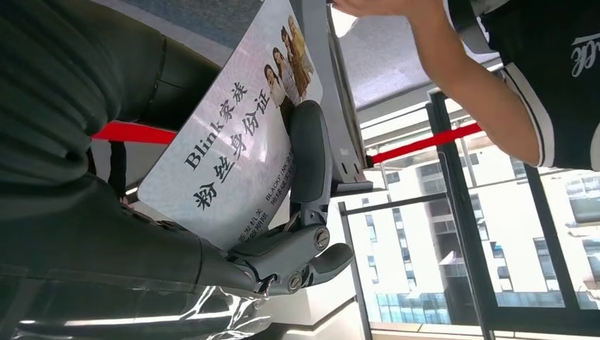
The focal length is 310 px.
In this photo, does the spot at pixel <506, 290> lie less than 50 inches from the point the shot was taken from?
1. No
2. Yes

1

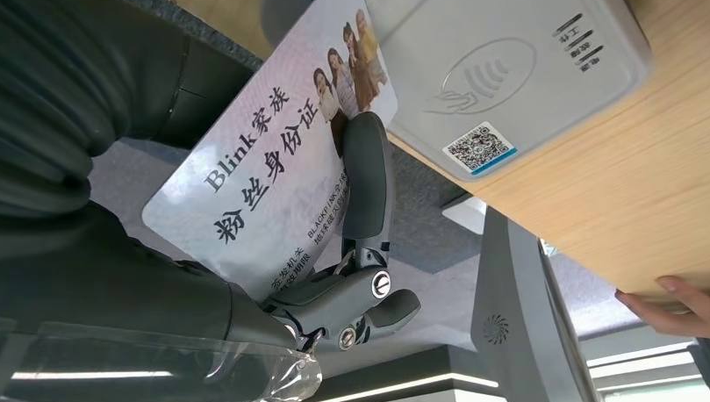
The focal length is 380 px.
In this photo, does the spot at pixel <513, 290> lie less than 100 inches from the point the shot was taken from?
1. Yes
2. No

1

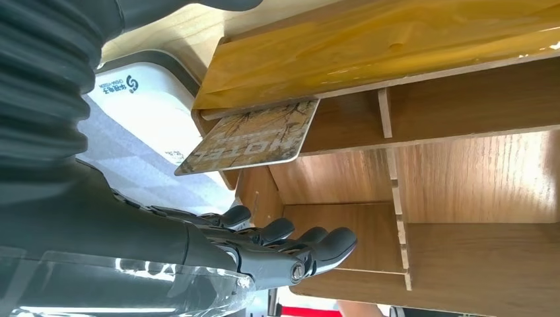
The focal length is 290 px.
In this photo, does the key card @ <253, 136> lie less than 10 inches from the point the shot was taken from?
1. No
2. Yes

2

